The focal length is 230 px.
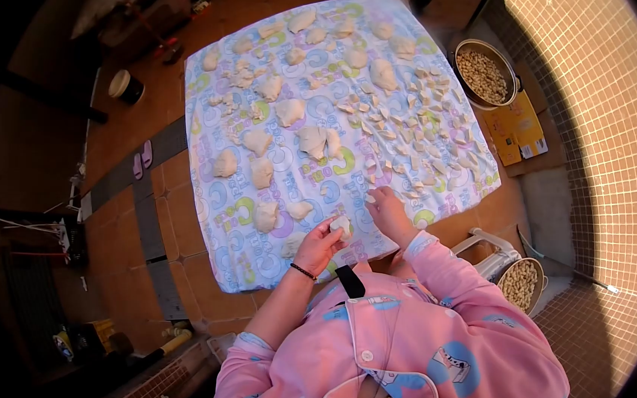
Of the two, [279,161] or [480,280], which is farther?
[279,161]

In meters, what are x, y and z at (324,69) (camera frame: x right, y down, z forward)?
(0.017, -0.386, 0.619)

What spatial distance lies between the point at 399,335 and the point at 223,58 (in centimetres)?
92.9

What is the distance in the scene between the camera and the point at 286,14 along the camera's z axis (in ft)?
2.15

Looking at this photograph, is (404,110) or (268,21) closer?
(404,110)

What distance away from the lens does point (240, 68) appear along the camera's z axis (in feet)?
2.20

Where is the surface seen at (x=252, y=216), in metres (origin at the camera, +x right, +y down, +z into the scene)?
(-0.183, 0.048, 0.625)

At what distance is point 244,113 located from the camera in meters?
0.65

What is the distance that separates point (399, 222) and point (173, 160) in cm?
169.9

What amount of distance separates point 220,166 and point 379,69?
54.6cm

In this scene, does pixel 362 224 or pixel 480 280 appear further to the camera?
pixel 362 224

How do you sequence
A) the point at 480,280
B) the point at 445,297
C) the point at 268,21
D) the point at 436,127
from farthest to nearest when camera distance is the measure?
the point at 268,21 → the point at 436,127 → the point at 445,297 → the point at 480,280

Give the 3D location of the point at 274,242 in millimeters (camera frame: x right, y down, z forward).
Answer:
(-121, 120, 619)

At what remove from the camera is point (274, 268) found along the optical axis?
618 millimetres

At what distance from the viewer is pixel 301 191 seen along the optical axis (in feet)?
2.02

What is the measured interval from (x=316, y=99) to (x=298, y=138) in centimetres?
12.5

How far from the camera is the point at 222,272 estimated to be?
2.095 feet

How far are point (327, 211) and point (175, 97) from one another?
6.508ft

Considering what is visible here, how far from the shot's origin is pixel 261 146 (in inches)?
24.51

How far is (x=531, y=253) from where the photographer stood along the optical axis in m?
0.99

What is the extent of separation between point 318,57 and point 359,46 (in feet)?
0.46

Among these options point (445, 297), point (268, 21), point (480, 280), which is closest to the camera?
point (480, 280)

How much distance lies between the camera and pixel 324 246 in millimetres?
431
